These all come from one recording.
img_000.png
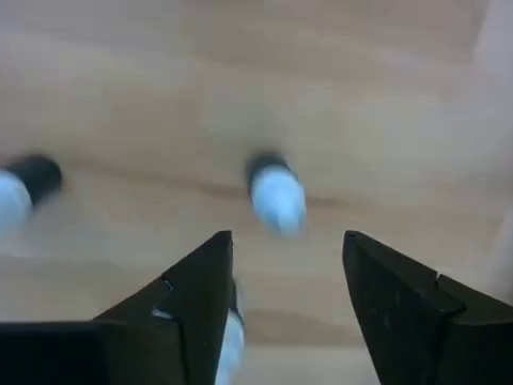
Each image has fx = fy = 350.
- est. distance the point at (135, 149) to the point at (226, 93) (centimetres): 4.2
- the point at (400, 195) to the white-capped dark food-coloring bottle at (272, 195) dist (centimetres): 7.2
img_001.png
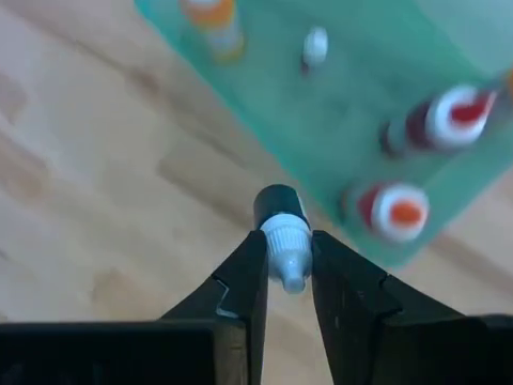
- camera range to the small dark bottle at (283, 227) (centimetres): 10.7
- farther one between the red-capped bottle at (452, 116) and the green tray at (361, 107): green tray
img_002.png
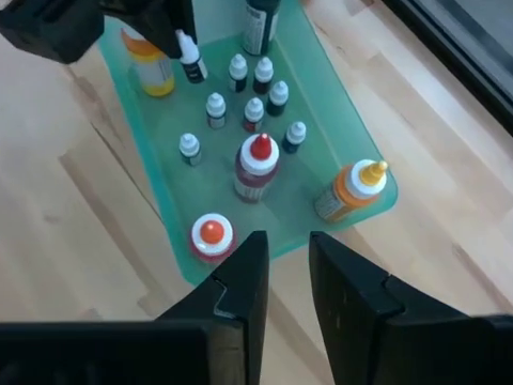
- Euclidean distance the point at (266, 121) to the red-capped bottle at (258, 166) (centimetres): 12.9
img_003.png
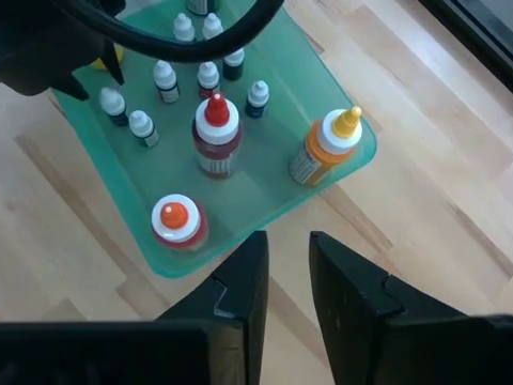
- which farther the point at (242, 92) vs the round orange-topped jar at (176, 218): point at (242, 92)
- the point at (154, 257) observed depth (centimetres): 28.8
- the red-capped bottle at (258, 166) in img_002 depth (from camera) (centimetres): 24.6
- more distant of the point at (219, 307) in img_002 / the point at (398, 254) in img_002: point at (398, 254) in img_002
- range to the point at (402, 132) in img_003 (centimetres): 33.5
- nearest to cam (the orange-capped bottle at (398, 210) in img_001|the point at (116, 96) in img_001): orange-capped bottle at (398, 210) in img_001
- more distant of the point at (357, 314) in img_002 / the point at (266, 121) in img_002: point at (266, 121) in img_002
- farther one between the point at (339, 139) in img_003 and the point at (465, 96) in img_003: point at (465, 96) in img_003
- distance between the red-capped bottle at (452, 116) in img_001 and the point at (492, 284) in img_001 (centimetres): 17.1
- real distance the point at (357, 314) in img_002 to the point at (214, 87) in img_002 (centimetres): 33.0
